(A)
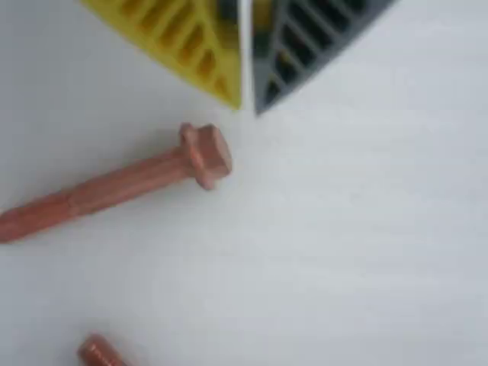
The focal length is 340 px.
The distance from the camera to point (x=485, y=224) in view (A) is 185 millimeters.
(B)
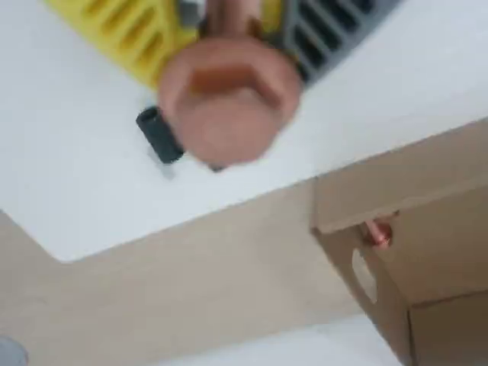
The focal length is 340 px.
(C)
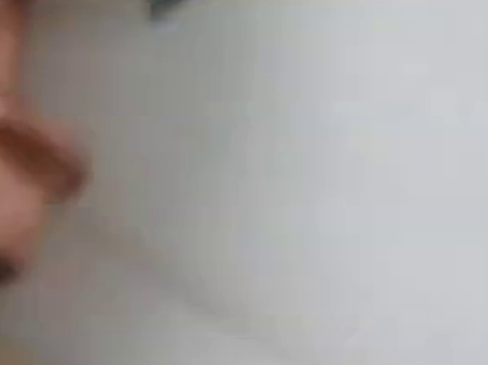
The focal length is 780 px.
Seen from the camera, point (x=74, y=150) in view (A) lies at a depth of 181 millimeters.
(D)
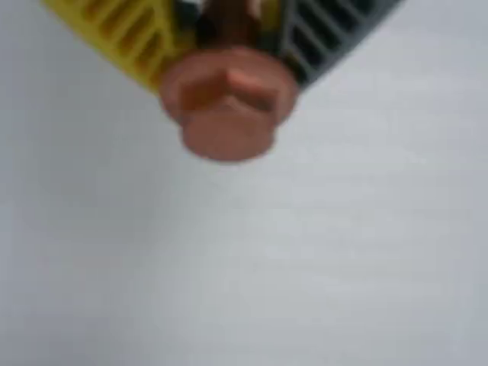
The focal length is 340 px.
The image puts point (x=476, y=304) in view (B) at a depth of 304 millimeters.
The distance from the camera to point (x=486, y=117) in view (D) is 272 millimeters.
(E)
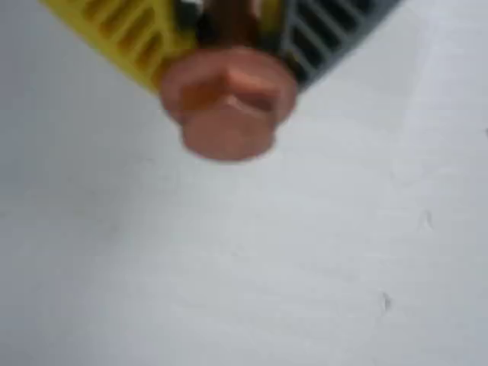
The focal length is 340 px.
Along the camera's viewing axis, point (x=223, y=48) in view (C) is 130 millimeters out.
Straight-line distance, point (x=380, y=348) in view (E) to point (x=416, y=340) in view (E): 21 millimeters.
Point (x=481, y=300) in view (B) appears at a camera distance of 304 millimeters.
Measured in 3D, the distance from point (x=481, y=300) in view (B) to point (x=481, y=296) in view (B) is 4 millimeters.
